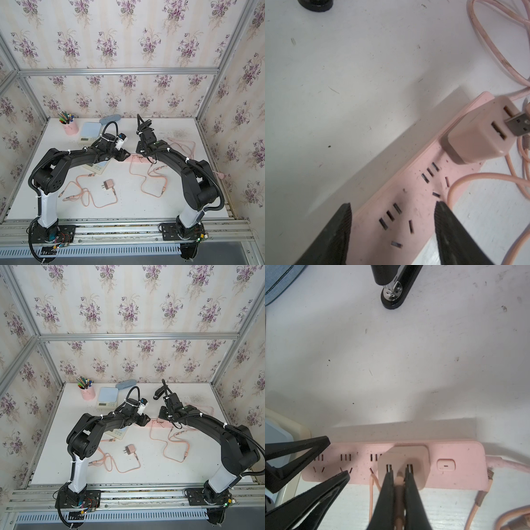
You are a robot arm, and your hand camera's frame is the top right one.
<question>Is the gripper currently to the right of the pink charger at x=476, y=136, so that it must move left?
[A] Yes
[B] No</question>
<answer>B</answer>
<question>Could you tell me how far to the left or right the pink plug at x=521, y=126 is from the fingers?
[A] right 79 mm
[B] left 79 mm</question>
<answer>A</answer>
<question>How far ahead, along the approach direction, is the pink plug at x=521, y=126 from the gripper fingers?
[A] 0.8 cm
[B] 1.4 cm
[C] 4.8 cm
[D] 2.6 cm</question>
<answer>D</answer>
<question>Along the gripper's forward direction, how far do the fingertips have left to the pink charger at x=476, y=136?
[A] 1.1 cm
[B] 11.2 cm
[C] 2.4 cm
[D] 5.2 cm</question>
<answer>C</answer>
